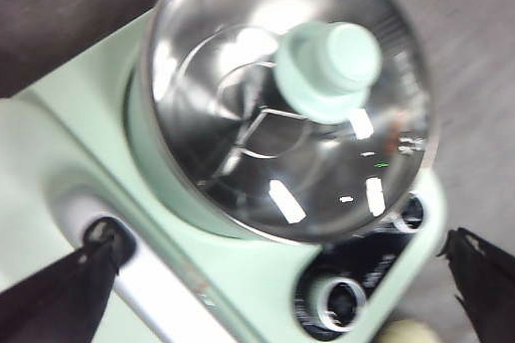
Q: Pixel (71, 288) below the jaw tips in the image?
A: yes
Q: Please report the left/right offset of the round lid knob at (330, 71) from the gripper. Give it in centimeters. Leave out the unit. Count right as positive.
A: +1.8
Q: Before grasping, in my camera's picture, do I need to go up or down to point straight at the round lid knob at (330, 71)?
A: up
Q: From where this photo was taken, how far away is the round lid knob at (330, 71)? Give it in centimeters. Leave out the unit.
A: 18.8
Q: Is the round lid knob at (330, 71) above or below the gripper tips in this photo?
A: above
